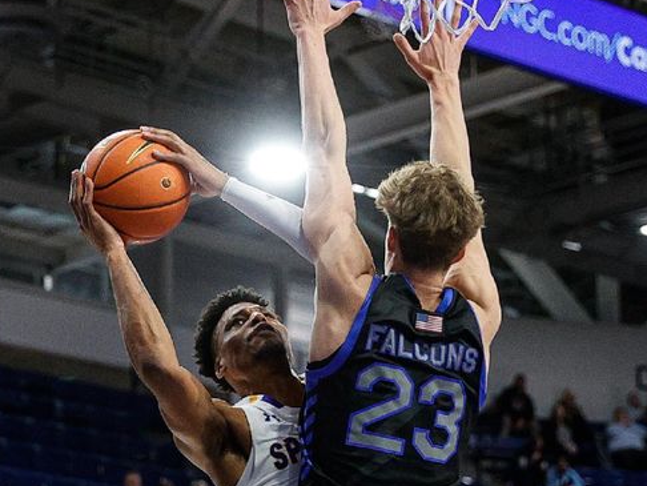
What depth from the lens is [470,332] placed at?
384cm

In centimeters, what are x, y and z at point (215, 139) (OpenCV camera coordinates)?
(-106, -101, 1724)

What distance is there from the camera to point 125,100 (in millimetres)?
17762

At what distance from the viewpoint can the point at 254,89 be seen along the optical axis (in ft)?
60.5

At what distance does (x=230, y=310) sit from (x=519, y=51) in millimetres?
4671

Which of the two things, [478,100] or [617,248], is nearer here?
[478,100]

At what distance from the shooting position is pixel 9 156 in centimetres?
2084

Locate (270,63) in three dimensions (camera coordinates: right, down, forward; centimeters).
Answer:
(-55, -187, 1848)

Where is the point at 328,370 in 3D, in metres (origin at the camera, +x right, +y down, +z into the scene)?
(0.01, 0.27, 3.72)

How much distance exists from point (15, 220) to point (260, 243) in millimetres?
3408

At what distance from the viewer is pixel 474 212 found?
374cm

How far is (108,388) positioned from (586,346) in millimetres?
7610

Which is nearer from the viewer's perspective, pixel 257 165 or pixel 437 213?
pixel 437 213

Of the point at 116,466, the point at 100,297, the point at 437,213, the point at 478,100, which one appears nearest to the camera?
the point at 437,213

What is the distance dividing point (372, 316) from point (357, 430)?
9.5 inches

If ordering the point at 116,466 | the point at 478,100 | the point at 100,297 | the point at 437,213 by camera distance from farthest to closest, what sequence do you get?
the point at 100,297 → the point at 116,466 → the point at 478,100 → the point at 437,213

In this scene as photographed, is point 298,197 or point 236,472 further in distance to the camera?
point 298,197

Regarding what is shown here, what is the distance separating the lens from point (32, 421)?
17.9 m

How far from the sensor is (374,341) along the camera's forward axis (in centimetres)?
372

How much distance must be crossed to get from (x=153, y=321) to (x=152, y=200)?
310 mm

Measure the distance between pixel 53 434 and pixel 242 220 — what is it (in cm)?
520

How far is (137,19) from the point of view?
1794 cm

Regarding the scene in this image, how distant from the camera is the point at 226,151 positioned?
1750 centimetres
